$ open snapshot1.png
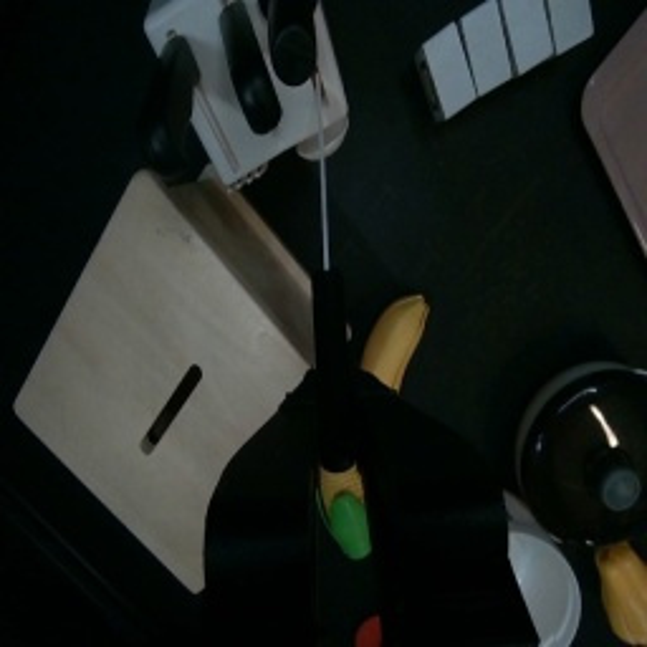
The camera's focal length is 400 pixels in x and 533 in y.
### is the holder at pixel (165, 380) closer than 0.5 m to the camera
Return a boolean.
true

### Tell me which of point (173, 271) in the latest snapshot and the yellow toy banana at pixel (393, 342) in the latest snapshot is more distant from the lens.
the yellow toy banana at pixel (393, 342) in the latest snapshot

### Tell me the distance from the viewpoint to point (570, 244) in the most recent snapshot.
0.291 m

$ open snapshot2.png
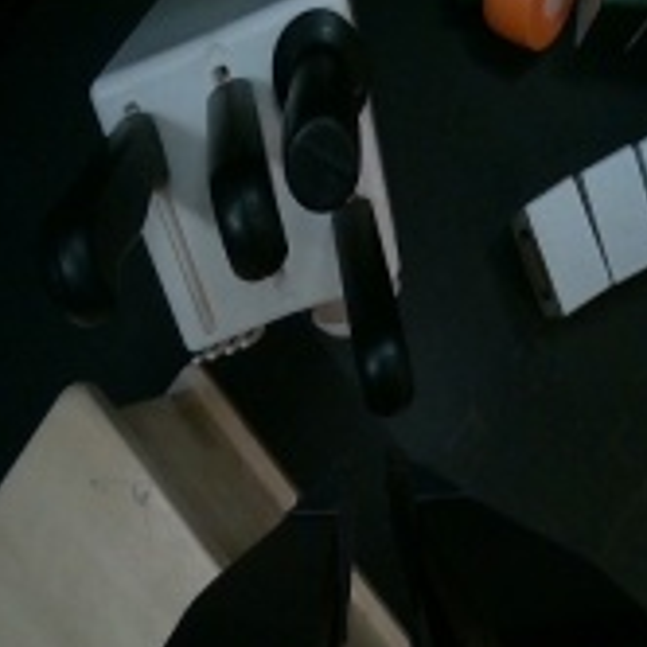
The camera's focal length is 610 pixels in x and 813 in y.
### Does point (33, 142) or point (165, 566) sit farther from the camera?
point (33, 142)

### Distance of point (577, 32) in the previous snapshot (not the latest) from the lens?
0.230 m

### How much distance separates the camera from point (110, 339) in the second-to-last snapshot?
0.221 m

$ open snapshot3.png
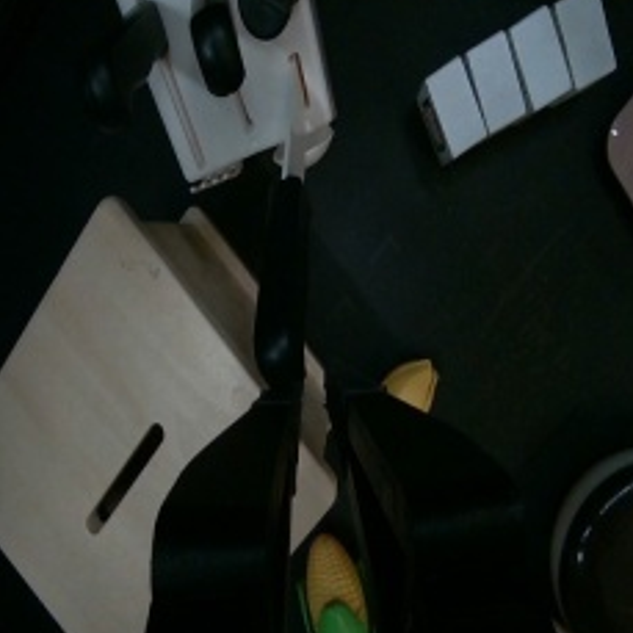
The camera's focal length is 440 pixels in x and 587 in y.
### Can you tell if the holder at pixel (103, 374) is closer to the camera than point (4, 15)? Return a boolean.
true

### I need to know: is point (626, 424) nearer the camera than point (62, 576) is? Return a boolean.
false

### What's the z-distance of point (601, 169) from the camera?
0.268 m

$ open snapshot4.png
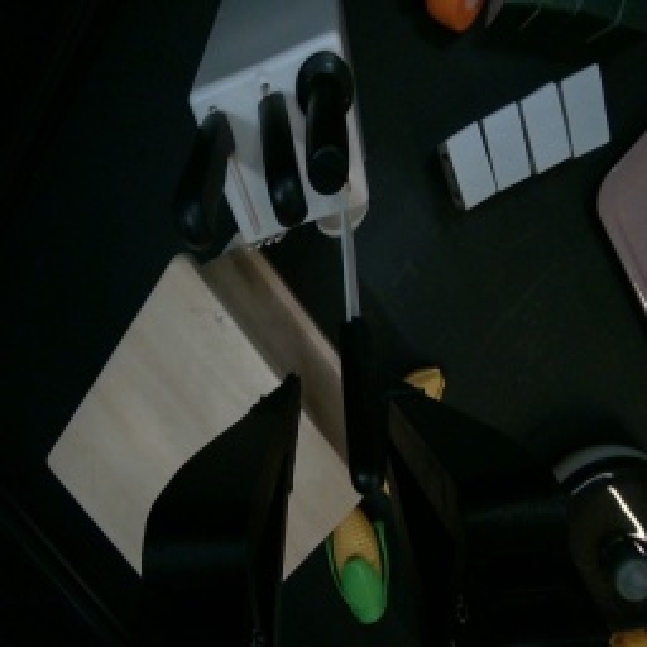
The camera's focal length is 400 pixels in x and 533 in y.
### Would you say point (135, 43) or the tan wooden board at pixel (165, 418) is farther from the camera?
point (135, 43)

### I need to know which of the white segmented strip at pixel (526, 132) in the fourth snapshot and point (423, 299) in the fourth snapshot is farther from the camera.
point (423, 299) in the fourth snapshot

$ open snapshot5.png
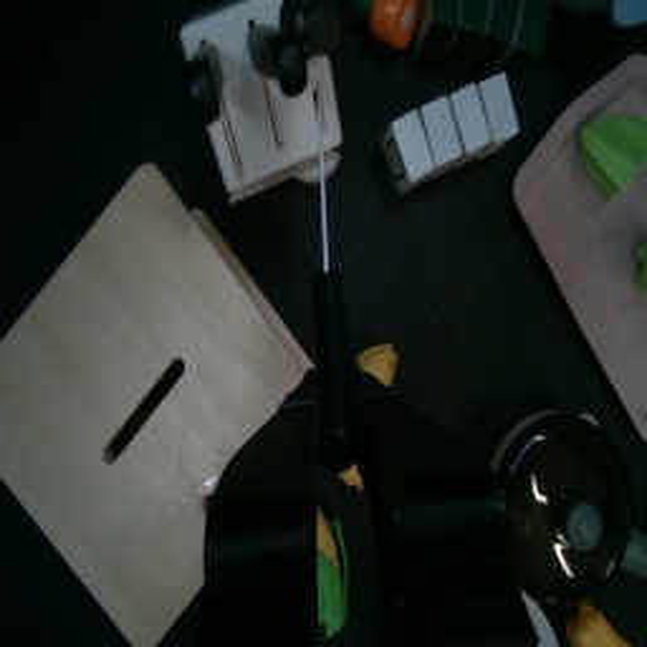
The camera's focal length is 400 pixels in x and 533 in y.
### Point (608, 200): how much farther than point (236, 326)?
0.118 m

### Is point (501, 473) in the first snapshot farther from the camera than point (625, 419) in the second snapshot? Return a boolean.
true

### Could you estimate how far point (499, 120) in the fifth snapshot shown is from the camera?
0.296 m

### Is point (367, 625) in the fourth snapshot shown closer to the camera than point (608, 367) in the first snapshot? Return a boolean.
false

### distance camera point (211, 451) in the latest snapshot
0.218 m

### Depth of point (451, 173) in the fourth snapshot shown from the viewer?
0.268 m

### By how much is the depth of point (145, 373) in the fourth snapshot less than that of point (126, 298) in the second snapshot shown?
0.079 m

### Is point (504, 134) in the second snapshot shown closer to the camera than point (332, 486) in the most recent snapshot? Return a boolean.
true

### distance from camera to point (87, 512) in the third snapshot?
0.210 m

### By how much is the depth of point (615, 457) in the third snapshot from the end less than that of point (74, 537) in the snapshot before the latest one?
0.140 m

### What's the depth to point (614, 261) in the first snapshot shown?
0.291 m

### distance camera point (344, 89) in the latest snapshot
0.326 m

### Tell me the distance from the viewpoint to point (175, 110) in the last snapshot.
0.319 m

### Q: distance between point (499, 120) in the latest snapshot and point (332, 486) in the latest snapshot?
0.254 m

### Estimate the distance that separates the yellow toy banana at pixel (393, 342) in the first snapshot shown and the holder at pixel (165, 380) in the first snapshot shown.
0.156 m

